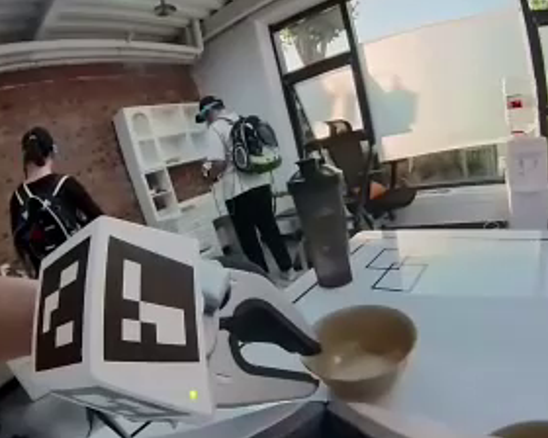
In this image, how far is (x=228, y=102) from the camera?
3.65 metres

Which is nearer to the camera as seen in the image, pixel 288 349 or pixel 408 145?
pixel 288 349

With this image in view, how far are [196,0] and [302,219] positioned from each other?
11.430 feet

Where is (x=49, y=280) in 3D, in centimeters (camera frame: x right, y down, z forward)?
(-11.7, 2.9, 13.8)

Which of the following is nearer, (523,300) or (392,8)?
(523,300)

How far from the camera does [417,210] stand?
269.8cm

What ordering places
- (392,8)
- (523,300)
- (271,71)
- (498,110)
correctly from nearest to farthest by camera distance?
(523,300) → (498,110) → (392,8) → (271,71)

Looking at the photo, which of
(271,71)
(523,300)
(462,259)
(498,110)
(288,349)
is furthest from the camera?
(271,71)

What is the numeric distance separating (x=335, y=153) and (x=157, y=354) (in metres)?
2.66

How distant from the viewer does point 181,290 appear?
15.2 cm

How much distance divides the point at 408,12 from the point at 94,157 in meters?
3.41

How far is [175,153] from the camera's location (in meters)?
3.36

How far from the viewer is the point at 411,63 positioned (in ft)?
8.59

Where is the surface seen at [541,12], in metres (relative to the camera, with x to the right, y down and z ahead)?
(2.229, -1.939, 1.731)

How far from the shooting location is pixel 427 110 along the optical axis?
2.68 metres

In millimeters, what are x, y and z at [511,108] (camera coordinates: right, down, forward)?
(1733, -892, 1753)

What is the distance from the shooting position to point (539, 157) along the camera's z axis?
1668 millimetres

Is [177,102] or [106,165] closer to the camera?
[106,165]

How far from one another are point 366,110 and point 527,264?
3.00m

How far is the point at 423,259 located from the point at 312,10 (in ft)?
11.26

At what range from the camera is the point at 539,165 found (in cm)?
168.1

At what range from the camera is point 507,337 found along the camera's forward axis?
24.7cm

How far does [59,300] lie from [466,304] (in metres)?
0.42
